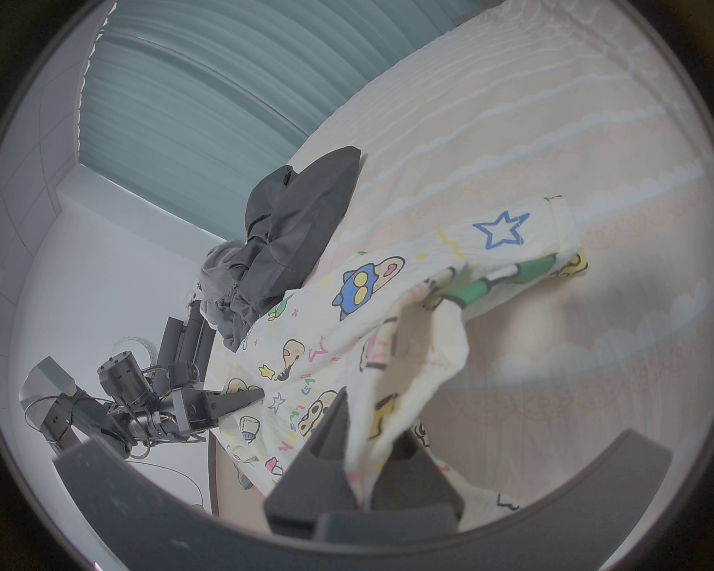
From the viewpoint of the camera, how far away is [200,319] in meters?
1.68

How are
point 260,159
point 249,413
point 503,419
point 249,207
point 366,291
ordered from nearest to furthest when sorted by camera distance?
point 503,419 → point 366,291 → point 249,413 → point 249,207 → point 260,159

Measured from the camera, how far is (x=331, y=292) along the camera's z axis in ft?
0.53

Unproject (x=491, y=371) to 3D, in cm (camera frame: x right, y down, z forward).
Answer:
(7.2, 4.6, 8.5)

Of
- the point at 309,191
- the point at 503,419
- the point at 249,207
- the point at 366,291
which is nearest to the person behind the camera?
the point at 503,419

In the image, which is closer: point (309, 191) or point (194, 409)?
point (194, 409)

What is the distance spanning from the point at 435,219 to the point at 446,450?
6.34 inches

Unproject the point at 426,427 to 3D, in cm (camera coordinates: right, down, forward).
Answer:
(4.2, 8.5, 9.6)

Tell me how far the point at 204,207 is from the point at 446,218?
2.39 meters

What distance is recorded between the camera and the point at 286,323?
7.48 inches

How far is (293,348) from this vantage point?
168 millimetres

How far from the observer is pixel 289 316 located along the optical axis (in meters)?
0.19

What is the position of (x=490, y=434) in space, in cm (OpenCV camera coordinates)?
(6.9, 7.6, 7.1)

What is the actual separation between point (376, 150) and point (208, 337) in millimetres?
2242

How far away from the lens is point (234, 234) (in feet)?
6.71

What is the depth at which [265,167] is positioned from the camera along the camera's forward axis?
138.5 centimetres

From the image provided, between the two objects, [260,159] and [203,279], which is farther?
[260,159]

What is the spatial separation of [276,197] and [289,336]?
0.29 metres

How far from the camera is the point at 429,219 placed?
0.15 meters

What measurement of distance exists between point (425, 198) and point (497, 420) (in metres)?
0.17

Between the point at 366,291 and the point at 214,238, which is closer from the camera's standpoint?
the point at 366,291

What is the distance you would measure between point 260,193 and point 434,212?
15.21 inches

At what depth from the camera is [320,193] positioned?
285mm
